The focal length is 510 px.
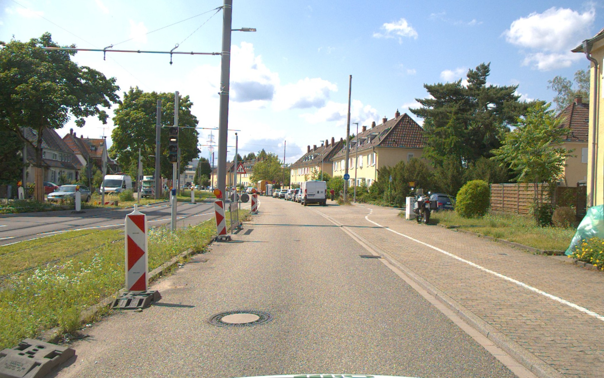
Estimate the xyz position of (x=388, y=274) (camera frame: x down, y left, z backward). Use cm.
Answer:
(153, -147, -918)

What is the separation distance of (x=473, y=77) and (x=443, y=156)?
35.5 ft

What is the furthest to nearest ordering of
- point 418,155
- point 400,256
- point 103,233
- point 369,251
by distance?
point 418,155 > point 103,233 > point 369,251 > point 400,256

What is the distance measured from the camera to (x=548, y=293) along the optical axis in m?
7.61

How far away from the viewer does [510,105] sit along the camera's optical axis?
5121 centimetres

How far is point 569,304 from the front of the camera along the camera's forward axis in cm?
684

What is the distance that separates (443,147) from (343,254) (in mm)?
42471

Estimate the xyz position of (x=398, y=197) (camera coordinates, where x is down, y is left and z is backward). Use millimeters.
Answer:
(949, -8277, -45931)

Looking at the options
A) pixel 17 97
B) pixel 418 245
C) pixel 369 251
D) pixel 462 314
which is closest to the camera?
pixel 462 314

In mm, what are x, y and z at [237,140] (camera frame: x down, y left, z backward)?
(-2689, 4301, -31429)

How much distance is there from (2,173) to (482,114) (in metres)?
46.1

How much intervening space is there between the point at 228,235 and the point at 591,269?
1101 cm

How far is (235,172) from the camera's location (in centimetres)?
3508

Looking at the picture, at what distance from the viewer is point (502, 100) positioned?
5634cm

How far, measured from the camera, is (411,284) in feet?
27.4

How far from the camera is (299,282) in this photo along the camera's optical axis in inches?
329

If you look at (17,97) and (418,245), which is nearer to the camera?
(418,245)

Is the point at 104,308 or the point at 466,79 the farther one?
the point at 466,79

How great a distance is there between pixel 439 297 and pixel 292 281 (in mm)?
2403

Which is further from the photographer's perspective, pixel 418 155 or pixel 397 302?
pixel 418 155

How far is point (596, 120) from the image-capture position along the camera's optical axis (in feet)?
56.8

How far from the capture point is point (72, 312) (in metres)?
5.41

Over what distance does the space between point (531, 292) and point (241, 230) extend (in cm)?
1306
